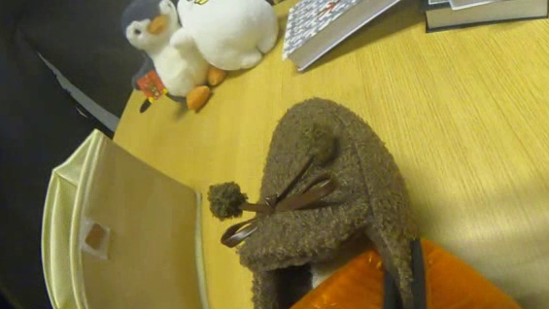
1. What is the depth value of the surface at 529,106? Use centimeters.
22.0
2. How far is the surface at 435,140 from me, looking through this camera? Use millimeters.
268
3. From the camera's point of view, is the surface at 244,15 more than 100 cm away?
No.
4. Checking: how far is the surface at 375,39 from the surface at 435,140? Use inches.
7.8
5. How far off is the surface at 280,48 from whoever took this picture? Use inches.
19.7
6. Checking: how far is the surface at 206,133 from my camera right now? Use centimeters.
49.1
